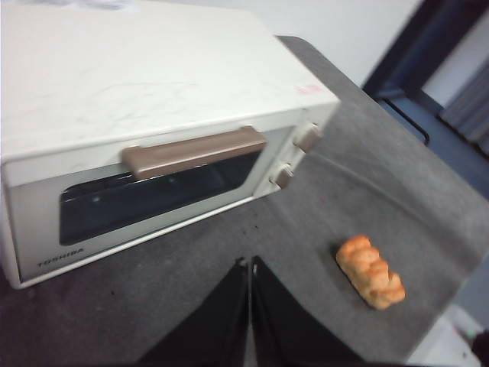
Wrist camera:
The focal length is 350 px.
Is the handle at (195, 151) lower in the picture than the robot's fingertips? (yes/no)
no
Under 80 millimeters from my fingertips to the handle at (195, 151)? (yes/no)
no
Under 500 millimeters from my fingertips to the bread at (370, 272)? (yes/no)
yes
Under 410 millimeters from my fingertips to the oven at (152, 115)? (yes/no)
yes
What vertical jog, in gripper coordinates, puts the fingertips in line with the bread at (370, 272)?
213 millimeters down
